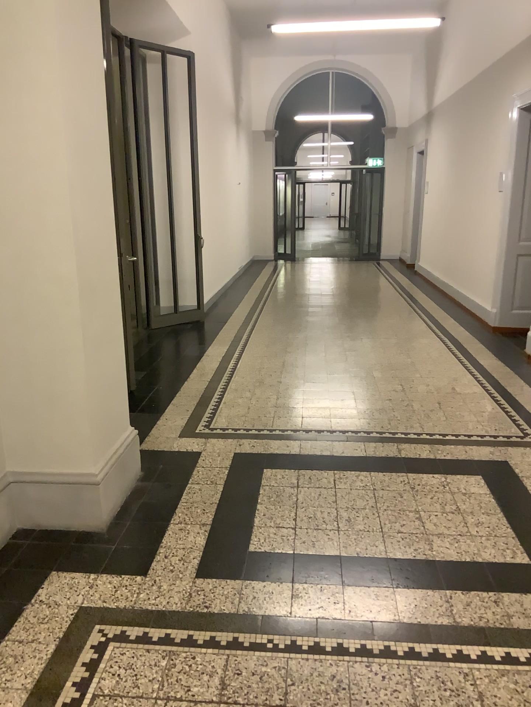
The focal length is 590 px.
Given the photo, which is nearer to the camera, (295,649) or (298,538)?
(295,649)

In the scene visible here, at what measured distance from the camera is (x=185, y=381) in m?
4.84

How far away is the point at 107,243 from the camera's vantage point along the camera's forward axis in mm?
2828

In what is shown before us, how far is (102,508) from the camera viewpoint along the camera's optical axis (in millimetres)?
2779

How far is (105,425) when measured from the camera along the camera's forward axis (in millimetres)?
2936

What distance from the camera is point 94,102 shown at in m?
2.66

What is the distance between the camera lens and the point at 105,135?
2828mm

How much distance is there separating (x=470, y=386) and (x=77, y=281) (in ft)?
10.8

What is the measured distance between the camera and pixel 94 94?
8.73ft

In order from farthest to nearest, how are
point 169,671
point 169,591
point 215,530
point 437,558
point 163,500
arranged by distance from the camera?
point 163,500, point 215,530, point 437,558, point 169,591, point 169,671

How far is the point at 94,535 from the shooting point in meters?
2.70

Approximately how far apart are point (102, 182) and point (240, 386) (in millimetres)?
2329

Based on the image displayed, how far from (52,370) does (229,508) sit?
1.10 metres

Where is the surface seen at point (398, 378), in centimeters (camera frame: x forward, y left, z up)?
(488, -111, -27)

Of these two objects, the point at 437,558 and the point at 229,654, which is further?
the point at 437,558

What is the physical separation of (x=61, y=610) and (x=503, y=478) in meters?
2.31

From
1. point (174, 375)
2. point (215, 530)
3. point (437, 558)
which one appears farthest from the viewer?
point (174, 375)

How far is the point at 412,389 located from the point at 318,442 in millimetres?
1248

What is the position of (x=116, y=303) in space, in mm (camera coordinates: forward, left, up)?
(2938, 741, 210)

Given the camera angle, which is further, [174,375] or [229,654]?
[174,375]

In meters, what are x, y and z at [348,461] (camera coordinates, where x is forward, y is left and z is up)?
(3.46, -0.50, -0.68)

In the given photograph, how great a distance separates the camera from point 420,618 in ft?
7.07

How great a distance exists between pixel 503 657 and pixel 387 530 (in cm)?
82
